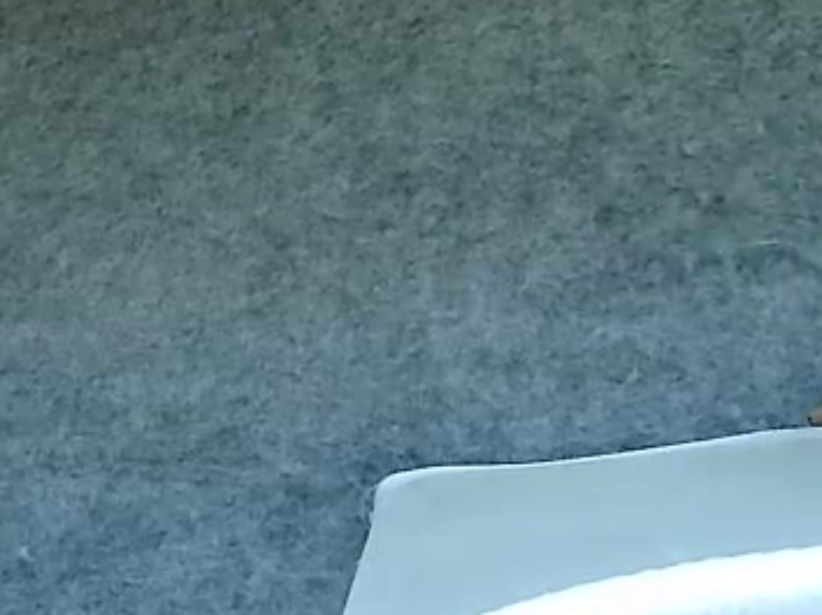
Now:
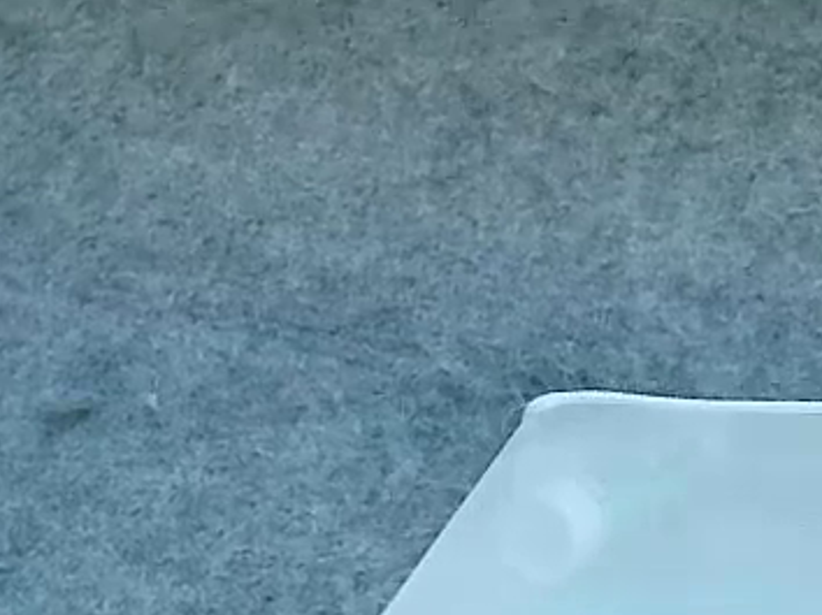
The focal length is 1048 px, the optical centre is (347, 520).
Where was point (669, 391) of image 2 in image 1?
[492, 452]
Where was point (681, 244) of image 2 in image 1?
[477, 324]
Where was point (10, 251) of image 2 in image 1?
out of view
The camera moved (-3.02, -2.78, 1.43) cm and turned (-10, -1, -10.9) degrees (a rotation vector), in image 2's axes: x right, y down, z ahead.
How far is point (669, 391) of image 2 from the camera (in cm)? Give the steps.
Match in image 1: (492, 452)
Lens distortion: small
Without the rotation = (492, 452) rotated by (10, 1, 10.9) degrees = (543, 297)
Shift in x = 543 - 669 = -126 px
Pixels from centre = 543 - 347 = 196 px
Depth = (focal length * move right - pixels from centre * move ahead) / shift = (1048 * (-3.02) - 196 * 1.43) / (-126) = (-3164.96 - 280.28) / (-126) = -3445.24 / (-126) = 27.3 cm
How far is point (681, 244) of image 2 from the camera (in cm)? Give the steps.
Match in image 1: (477, 324)
Lens distortion: small
Without the rotation = (477, 324) rotated by (10, 1, 10.9) degrees = (557, 159)
Shift in x = 557 - 681 = -124 px
Pixels from centre = 557 - 347 = 210 px
Depth = (focal length * move right - pixels from centre * move ahead) / shift = (1048 * (-3.02) - 210 * 1.43) / (-124) = (-3164.96 - 300.3) / (-124) = -3465.26 / (-124) = 27.9 cm
